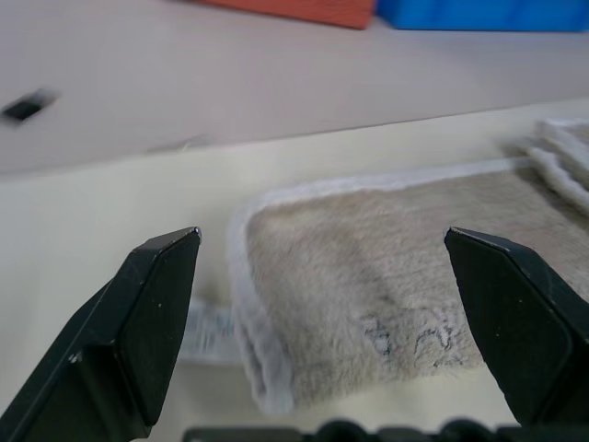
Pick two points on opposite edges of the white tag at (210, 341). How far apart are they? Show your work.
Real span ≈ 2.2 cm
Edge pixels: (208, 363), (214, 305)
Span in pixels = sqrt((214 - 208)^2 + (363 - 305)^2) = 58 px
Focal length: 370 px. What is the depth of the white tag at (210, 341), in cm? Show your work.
Distance = focal length * real span / span in pixels = 370 * 2.2 / 58 = 14.0 cm
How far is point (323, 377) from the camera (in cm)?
13.0
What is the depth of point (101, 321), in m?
0.06
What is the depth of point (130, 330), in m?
0.06
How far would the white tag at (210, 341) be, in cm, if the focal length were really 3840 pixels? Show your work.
Distance = focal length * real span / span in pixels = 3840 * 2.2 / 58 = 145.7 cm
